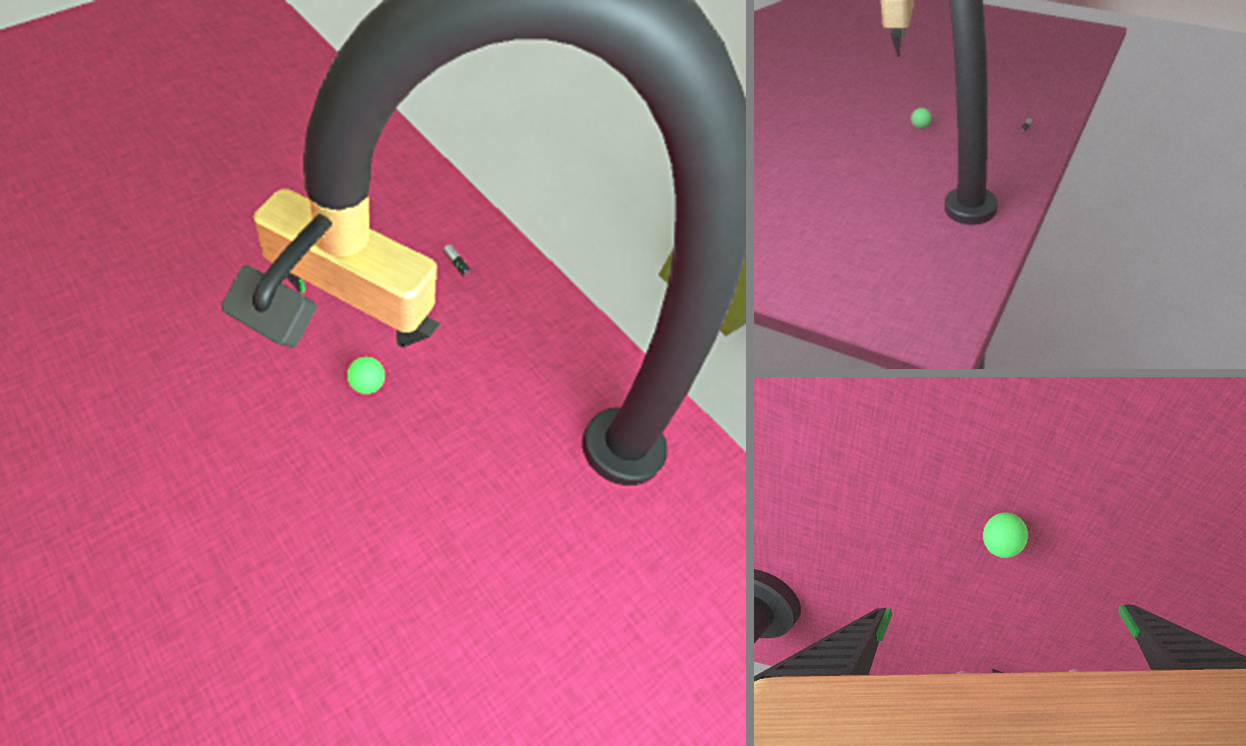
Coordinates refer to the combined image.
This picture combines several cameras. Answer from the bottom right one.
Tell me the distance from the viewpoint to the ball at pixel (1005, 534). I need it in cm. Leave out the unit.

28.8

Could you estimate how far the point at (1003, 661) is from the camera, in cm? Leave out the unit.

42.8

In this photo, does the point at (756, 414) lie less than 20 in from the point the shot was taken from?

yep

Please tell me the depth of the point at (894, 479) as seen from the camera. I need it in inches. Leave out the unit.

11.9

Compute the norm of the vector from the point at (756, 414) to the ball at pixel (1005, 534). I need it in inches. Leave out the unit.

9.3

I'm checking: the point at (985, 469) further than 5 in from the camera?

yep

